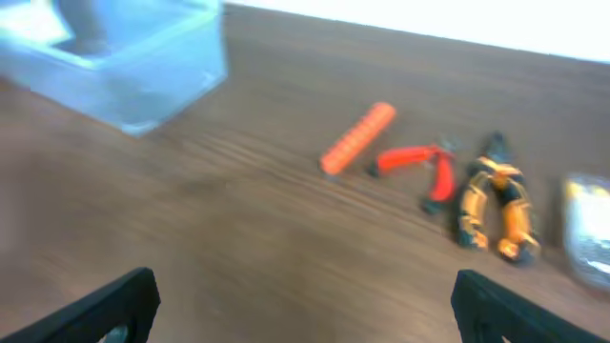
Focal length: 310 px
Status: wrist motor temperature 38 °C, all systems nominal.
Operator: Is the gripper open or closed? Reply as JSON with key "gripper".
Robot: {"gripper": "open"}
Operator: What margin of depth does the point at (x=377, y=155) have over the point at (x=294, y=314) (cm)? A rough figure will do. Leave out the unit.
Robot: 11
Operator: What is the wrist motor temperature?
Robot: 38 °C
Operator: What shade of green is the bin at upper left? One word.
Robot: Blue
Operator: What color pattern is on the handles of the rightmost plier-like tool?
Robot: Black and yellow-orange sections
